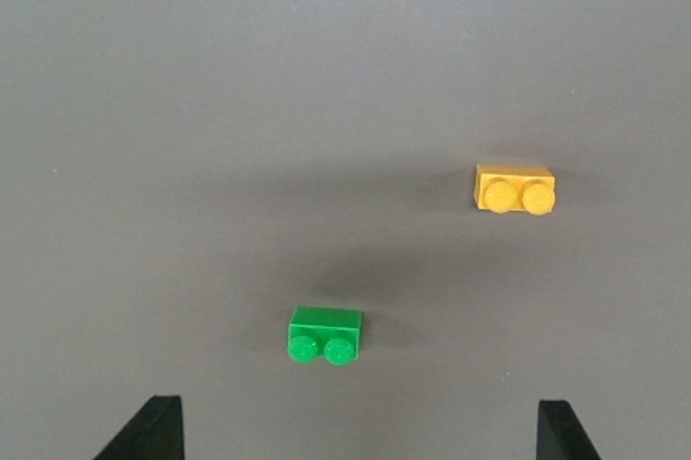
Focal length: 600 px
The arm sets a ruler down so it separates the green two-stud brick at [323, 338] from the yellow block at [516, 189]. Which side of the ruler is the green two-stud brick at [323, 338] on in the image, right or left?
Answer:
left
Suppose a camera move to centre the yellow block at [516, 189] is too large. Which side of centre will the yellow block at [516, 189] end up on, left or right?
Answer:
left
